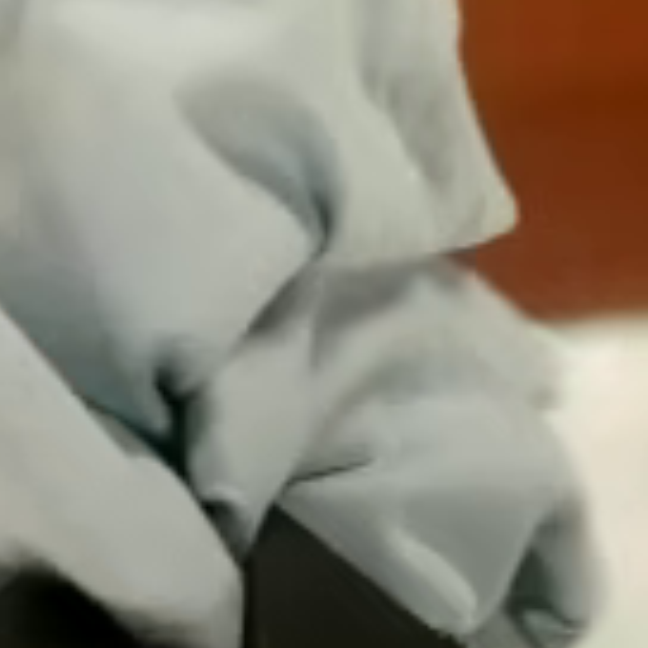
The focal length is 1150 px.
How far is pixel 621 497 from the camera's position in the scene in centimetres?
56.9

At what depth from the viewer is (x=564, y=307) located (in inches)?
23.57

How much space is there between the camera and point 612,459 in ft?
1.894

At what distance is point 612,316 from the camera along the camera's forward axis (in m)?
0.603

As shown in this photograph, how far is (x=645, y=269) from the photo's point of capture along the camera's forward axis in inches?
23.78

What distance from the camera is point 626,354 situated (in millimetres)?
595

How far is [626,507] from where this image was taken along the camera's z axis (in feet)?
1.862

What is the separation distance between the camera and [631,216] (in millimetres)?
588
